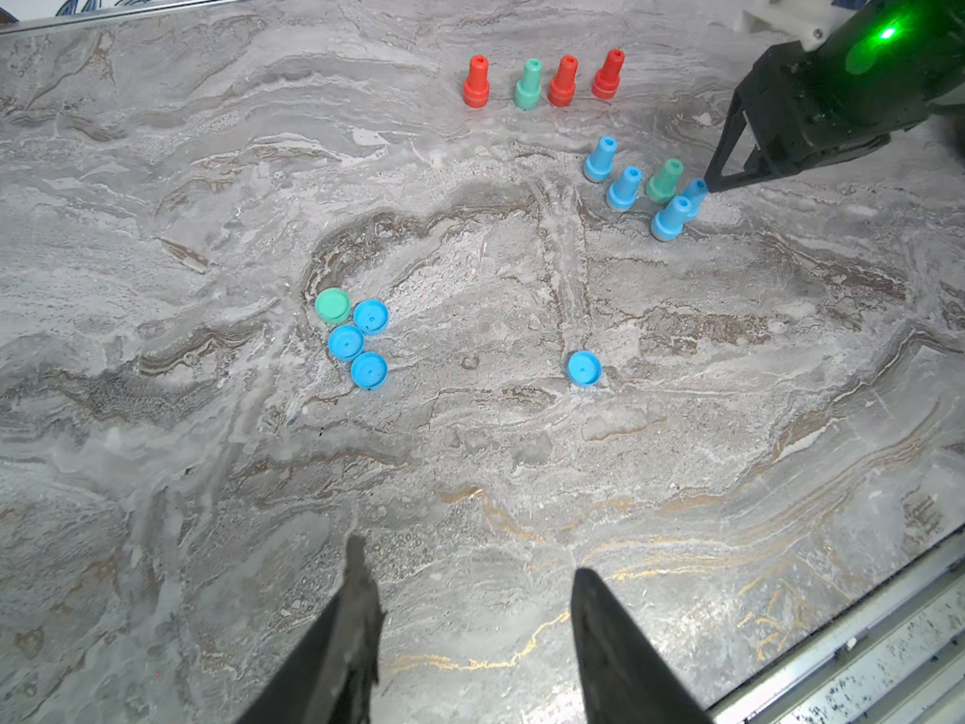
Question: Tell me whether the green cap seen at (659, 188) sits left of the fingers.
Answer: No

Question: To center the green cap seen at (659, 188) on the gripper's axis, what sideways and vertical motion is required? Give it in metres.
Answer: Right 0.170 metres, then up 0.037 metres

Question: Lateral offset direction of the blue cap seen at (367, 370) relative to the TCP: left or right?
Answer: Left

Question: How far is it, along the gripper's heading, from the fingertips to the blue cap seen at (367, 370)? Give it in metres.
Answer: 0.212 metres

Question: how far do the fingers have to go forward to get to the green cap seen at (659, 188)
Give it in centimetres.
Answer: 35.2 centimetres

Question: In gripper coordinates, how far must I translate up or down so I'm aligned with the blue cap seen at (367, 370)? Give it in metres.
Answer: Down 0.065 metres

